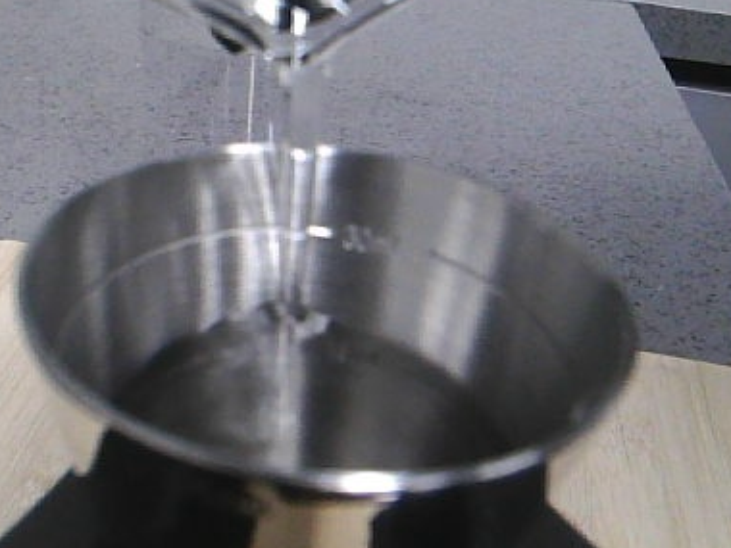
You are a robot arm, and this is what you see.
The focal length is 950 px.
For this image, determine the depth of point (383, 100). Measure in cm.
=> 50.7 cm.
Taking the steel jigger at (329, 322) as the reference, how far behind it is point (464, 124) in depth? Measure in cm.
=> 39.8 cm.
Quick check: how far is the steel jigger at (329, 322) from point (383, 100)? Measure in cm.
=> 42.3 cm.
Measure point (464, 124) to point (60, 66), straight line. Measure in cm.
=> 21.9 cm.
